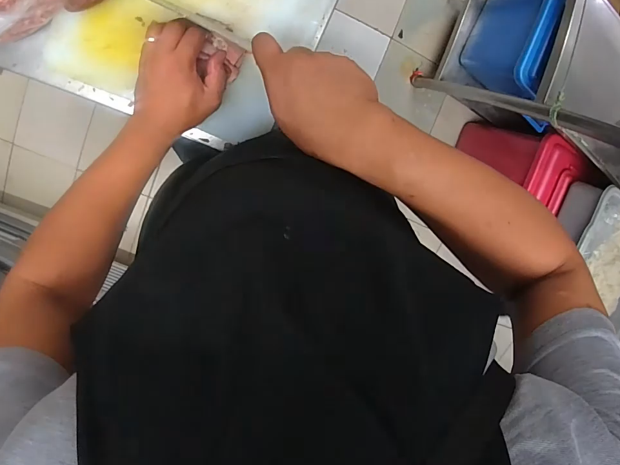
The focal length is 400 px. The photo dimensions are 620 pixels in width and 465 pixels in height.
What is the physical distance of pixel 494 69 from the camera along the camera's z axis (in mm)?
1099

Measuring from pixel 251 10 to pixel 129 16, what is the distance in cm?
16.1

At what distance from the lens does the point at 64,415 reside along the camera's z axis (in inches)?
6.43

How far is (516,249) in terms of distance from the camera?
323mm

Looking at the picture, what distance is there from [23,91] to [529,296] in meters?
1.63

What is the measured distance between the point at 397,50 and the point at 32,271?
1386 mm

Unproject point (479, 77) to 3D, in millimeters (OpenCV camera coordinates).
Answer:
(594, -494, 1181)

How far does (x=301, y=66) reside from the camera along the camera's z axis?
333 mm

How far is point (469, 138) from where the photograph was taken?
5.136 ft

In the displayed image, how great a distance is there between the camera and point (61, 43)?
0.41 meters

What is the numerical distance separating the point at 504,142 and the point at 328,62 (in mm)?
1421

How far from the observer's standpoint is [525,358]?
282mm

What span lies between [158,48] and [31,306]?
1.027ft

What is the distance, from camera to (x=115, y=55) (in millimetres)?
438

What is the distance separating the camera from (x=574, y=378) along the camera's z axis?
22.2 cm

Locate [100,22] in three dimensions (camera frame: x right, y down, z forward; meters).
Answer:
(-0.260, -0.274, 0.409)

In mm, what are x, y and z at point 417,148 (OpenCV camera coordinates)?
(92, -67, 320)
